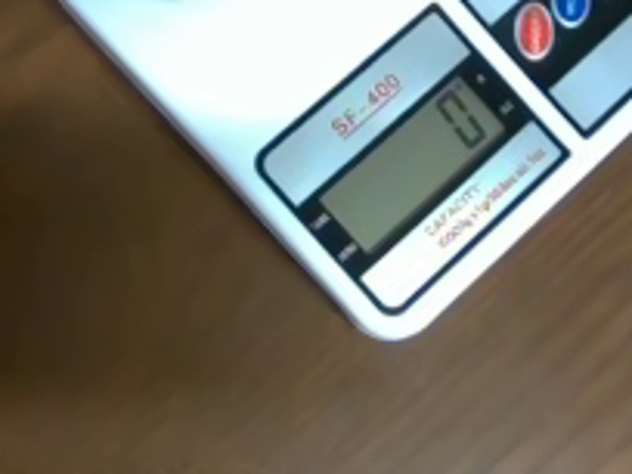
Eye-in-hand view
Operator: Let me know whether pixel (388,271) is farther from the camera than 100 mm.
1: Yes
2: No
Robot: 1
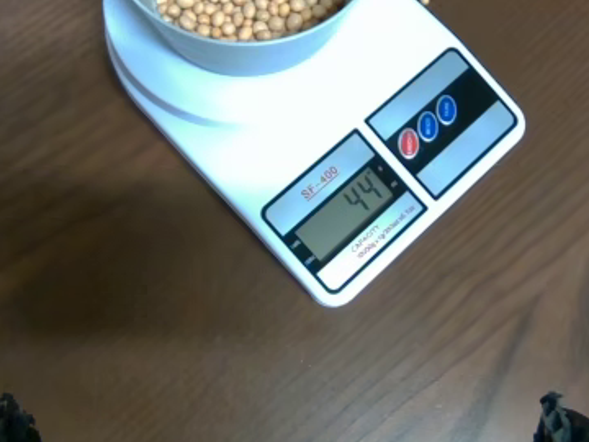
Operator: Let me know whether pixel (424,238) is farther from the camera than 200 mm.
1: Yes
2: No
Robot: 1
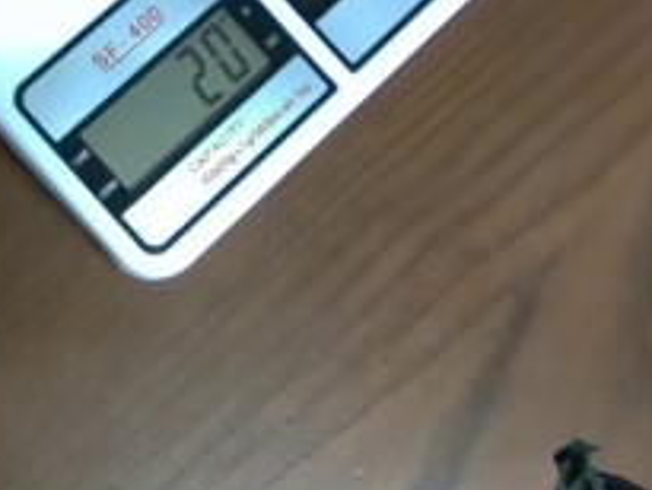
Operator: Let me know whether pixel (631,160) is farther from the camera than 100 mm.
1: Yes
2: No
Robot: 1
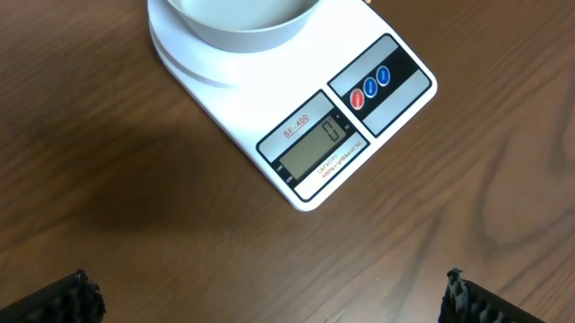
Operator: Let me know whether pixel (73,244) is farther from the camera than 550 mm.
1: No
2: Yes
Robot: 1
